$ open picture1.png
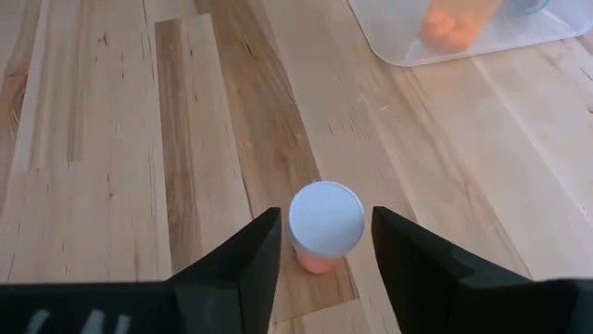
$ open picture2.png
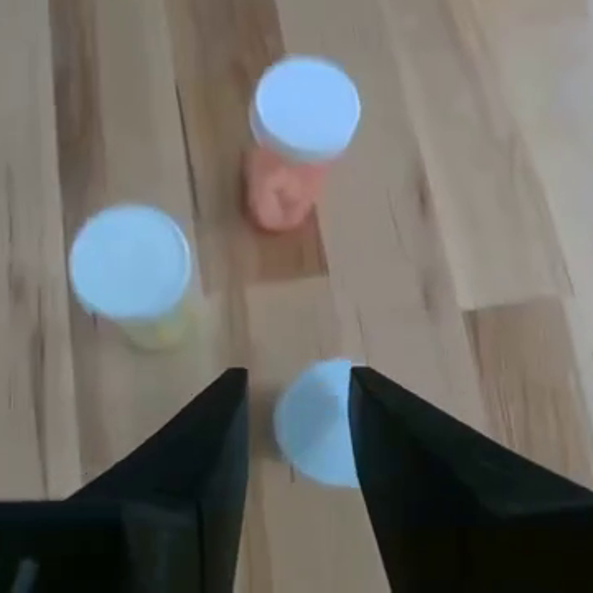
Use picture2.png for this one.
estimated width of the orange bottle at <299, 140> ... 2.2 centimeters
